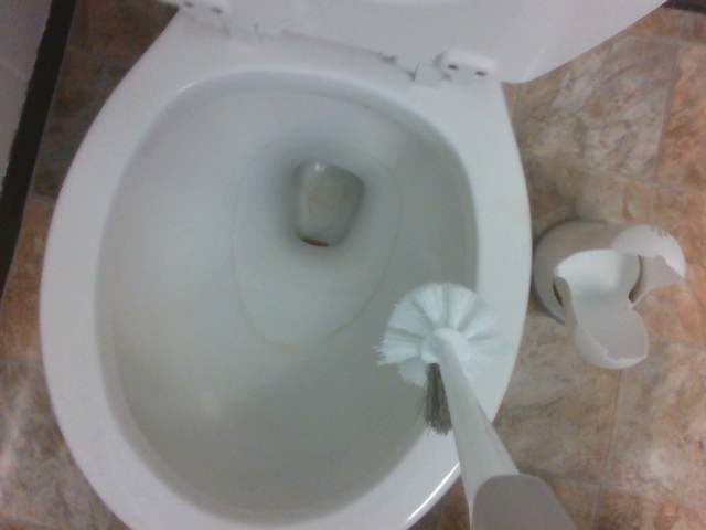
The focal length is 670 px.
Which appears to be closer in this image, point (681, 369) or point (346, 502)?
point (346, 502)

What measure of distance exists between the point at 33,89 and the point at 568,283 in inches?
28.31

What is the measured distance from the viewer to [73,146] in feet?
2.864

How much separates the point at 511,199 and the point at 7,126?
2.217ft

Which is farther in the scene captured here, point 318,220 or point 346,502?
point 318,220

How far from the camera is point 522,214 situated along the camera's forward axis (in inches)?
19.04

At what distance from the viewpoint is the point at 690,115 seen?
86.8cm

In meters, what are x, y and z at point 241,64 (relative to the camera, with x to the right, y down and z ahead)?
(-0.082, -0.140, 0.490)

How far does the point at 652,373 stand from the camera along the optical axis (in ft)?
2.787

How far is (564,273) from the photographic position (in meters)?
0.786

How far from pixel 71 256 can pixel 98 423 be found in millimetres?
115

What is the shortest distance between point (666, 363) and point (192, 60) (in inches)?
26.98

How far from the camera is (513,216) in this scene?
48.3cm

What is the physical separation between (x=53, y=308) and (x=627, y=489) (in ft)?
2.339

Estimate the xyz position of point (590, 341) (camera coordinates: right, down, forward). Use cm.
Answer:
(27.1, 9.7, 77.0)

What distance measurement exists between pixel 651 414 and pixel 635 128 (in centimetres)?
36.3

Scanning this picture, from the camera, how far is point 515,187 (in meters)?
0.486

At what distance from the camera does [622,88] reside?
34.11 inches

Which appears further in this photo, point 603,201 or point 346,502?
point 603,201

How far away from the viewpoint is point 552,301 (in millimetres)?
829

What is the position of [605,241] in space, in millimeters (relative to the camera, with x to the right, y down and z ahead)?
(274, -17, 735)
